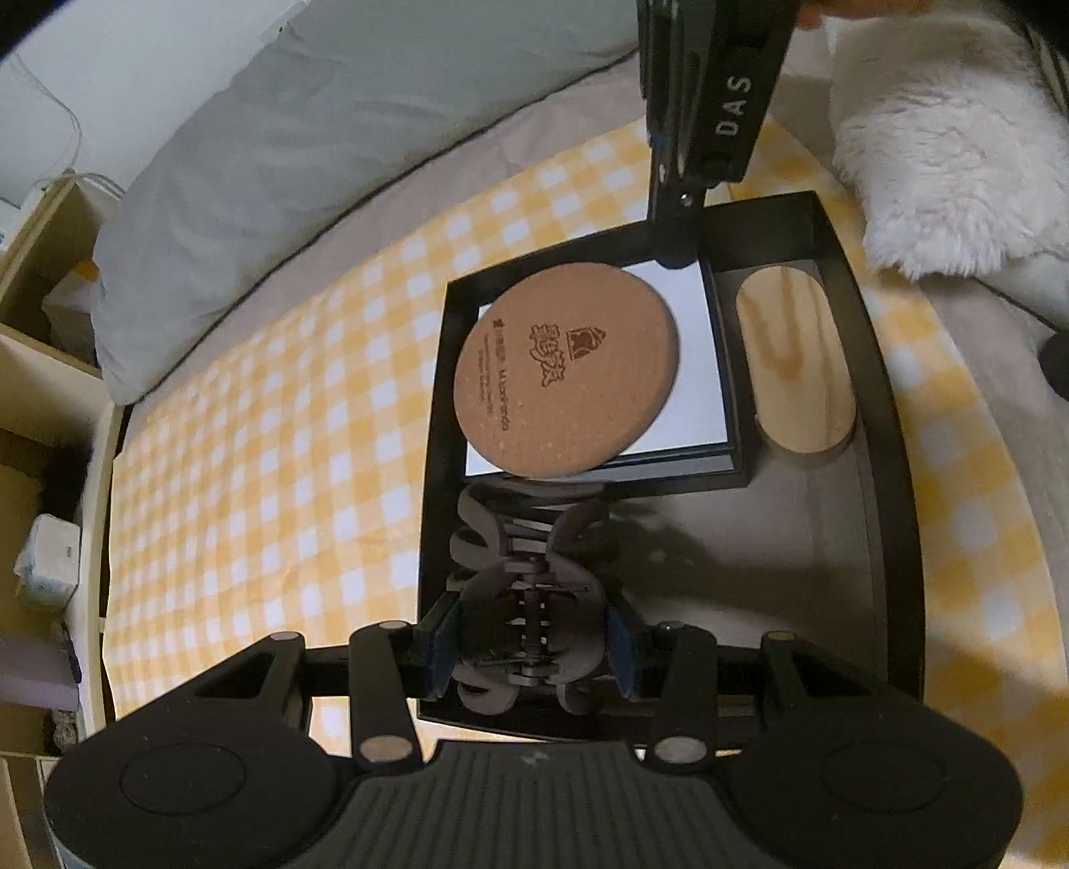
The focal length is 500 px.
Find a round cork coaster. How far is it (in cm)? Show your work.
Position in the image: (568, 371)
Endpoints: (482, 455), (650, 286)
Apparent size = √((650 - 482)² + (455 - 286)²) = 238 px
True size ≈ 9.6 cm
Depth = focal length · true size / apparent size = 500 · 9.6 / 238 = 20.2 cm
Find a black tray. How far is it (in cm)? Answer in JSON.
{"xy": [888, 428], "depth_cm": 13.3}
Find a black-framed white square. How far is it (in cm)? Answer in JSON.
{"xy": [702, 374], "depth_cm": 17.1}
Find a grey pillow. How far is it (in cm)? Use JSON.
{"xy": [321, 154], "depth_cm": 34.8}
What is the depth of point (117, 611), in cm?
38.9
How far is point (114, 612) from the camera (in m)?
0.391
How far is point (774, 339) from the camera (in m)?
0.186
